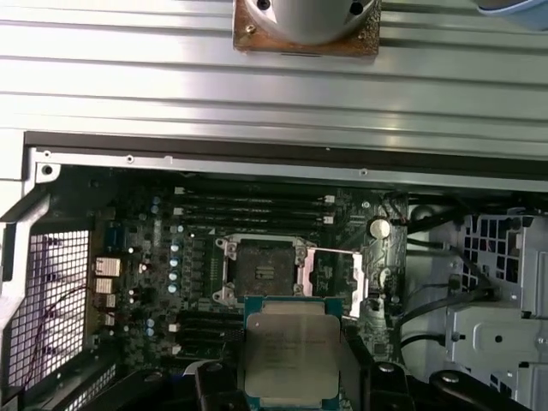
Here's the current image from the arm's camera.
Prompt: i need the depth for the cpu seen at (289, 351)
[A] 15.2 cm
[B] 10.2 cm
[C] 6.8 cm
Response: A

Prompt: Which one is closer to the lens, point (114, 103) or point (348, 391), in this image?
[A] point (114, 103)
[B] point (348, 391)
Response: B

Prompt: Kindly provide the distance between the cpu seen at (289, 351) and point (506, 345).
[A] 46.0 cm
[B] 21.0 cm
Response: B

Prompt: which is deeper point (194, 63) or point (506, 345)
[A] point (194, 63)
[B] point (506, 345)
Response: A

Prompt: Quick one: depth of point (453, 200)?
[A] 36.1 cm
[B] 17.9 cm
Response: A

